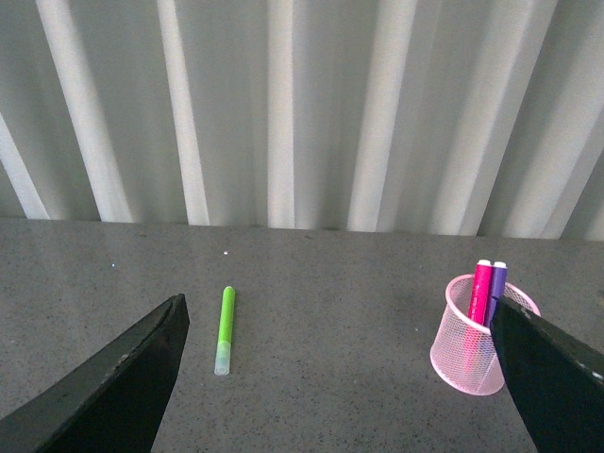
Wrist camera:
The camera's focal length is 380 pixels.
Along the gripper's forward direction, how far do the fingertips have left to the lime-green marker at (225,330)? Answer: about 25.4 centimeters
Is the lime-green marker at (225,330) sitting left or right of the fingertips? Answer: left
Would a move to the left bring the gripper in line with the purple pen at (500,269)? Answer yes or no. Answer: no
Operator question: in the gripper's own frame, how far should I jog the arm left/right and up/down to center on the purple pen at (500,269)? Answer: right by 18.0 centimeters and down by 13.9 centimeters
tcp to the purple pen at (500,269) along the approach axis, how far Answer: about 21.2 centimeters
